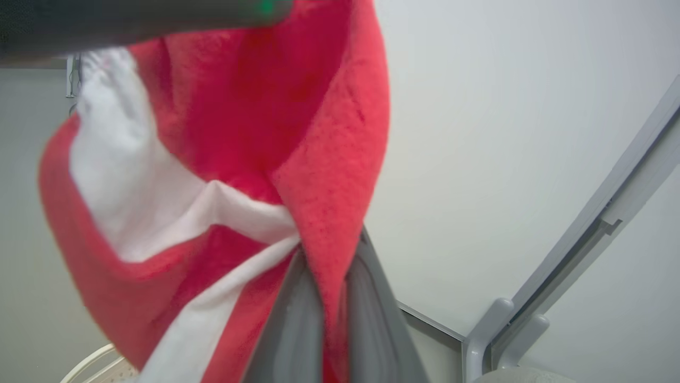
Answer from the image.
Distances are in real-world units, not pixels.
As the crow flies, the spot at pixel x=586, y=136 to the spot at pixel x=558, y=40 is 6.8 inches.
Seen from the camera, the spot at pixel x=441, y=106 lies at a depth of 20.5 inches.
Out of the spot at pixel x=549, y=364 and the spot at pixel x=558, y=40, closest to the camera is the spot at pixel x=558, y=40.
